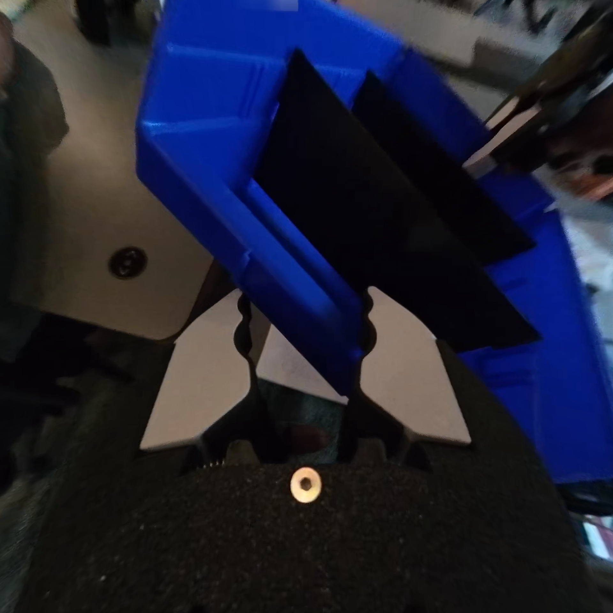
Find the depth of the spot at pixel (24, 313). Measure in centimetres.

37.9 centimetres

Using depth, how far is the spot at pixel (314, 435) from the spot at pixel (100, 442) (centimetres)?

41.6 centimetres

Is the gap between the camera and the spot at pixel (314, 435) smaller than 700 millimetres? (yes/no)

yes

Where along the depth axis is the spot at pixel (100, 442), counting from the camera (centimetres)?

6.1 centimetres

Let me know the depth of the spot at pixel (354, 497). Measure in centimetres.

4.8 centimetres

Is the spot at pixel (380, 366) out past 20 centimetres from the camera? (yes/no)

no

